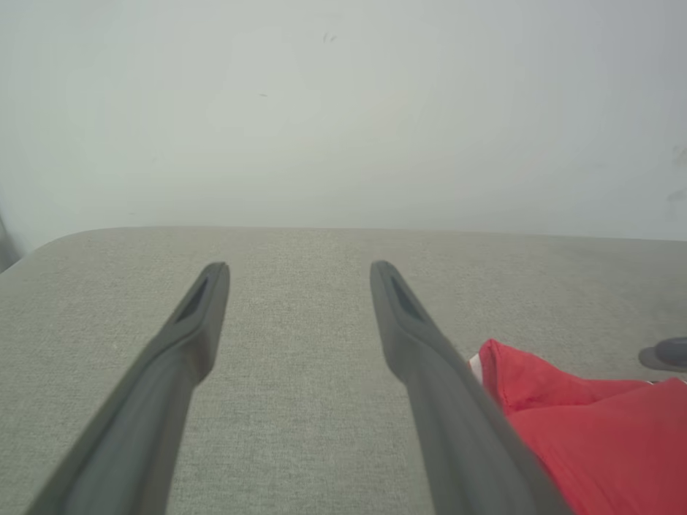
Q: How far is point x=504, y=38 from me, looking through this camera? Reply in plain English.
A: The image puts point x=504, y=38 at a depth of 23.3 inches.
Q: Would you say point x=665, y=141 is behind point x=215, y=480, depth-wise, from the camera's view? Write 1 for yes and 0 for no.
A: 1
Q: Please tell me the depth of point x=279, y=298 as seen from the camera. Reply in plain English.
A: The scene depth at point x=279, y=298 is 13.5 inches.
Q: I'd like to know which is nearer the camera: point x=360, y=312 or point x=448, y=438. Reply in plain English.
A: Of point x=360, y=312 and point x=448, y=438, nearest the camera position is point x=448, y=438.
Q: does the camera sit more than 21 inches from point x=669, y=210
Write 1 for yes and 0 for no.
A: 1
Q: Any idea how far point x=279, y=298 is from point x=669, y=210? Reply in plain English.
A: The real-world distance between point x=279, y=298 and point x=669, y=210 is approximately 35.1 inches.
